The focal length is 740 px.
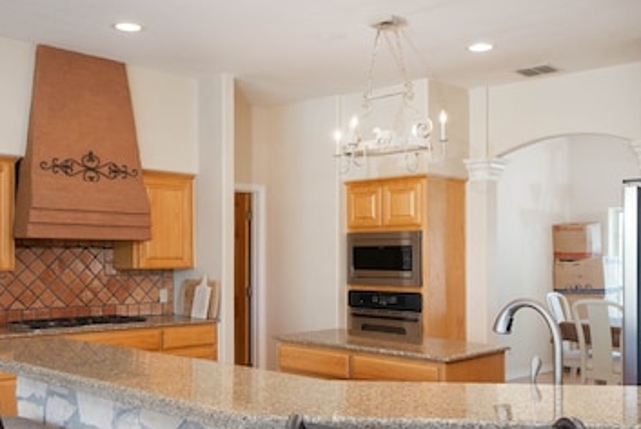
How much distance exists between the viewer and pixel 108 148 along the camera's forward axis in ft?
17.1

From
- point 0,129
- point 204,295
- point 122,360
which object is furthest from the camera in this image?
point 204,295

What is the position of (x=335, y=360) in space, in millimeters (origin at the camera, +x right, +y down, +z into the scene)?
(81, 861, 4381)

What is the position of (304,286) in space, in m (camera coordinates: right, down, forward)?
(-0.16, 0.66, 6.85)

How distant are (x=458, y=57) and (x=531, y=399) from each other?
3.76 metres

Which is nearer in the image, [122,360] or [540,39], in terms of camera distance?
[122,360]

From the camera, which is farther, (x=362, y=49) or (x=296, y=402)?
(x=362, y=49)

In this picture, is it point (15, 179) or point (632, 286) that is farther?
point (15, 179)

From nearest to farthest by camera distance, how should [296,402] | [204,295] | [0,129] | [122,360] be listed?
[296,402], [122,360], [0,129], [204,295]

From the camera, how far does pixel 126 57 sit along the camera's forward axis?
5.22m

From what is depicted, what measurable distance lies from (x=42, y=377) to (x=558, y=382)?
1543 millimetres

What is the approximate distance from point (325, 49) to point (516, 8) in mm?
1367

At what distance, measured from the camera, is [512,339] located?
328 inches

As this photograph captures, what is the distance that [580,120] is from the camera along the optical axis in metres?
5.84

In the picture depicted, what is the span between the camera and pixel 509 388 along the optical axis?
2.10 meters

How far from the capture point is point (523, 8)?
425cm

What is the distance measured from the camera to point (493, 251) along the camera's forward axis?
6.31 m

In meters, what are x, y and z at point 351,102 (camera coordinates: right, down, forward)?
(0.26, -0.98, 6.51)

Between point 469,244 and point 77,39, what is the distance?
11.7 feet

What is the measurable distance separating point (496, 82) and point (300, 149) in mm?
1851

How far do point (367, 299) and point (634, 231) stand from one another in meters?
3.39

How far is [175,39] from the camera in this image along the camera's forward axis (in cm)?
475

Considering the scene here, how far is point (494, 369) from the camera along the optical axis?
4.24m
